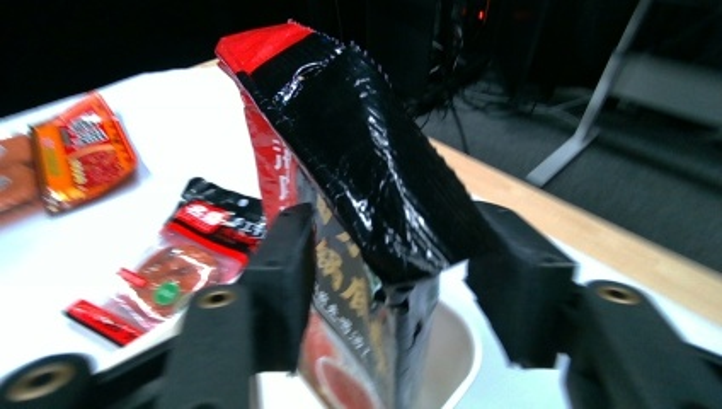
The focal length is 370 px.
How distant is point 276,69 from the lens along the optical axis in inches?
4.70

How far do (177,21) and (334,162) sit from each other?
4.649ft

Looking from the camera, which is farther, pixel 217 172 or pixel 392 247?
pixel 217 172

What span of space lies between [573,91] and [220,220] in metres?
2.050

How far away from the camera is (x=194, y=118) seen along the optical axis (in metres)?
0.475

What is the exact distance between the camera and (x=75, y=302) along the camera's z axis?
0.266m

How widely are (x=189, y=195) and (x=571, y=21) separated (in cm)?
190.4

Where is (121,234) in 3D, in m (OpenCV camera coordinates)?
(-0.216, 0.027, 0.333)

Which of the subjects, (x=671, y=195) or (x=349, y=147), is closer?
(x=349, y=147)

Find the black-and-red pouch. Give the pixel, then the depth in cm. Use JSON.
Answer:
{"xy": [358, 171], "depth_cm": 7.1}

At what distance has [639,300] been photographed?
0.063m

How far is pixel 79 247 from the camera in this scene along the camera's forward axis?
322 mm

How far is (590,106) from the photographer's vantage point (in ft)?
4.723

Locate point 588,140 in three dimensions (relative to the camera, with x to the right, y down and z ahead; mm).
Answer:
(952, -266, 1536)

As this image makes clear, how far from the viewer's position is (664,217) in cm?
126.5

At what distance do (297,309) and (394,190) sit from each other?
0.103 feet

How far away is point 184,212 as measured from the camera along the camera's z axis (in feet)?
1.077

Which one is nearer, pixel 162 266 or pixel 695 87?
pixel 162 266
